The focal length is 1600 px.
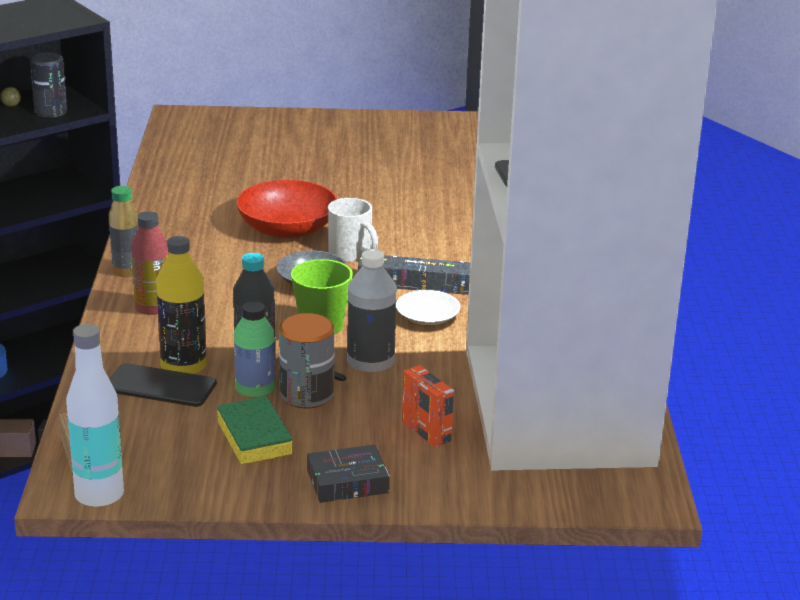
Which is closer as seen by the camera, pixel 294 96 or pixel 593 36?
pixel 593 36

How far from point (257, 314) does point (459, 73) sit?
3.45 meters

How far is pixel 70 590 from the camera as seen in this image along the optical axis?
3.23 m

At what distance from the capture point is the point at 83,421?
1.89m

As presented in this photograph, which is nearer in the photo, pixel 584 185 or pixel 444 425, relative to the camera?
pixel 584 185

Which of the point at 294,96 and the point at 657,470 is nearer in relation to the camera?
the point at 657,470

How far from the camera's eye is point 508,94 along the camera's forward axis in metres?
2.10

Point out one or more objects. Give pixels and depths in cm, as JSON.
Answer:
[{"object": "cup", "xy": [322, 289], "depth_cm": 227.1}, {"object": "can", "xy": [306, 360], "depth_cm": 211.5}]

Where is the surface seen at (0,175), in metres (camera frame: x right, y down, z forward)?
(-0.870, -0.271, 3.486)

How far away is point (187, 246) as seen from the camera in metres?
2.15

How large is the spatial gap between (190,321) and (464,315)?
1.424ft

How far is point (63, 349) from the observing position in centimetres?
364.1

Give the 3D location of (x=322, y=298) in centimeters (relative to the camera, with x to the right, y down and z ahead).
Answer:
(-11.0, -0.2, 228.1)

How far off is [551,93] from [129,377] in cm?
75.5

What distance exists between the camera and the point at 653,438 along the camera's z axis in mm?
2036

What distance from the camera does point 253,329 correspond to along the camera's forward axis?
84.09 inches

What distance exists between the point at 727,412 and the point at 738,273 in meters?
0.74

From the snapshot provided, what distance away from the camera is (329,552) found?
3360mm
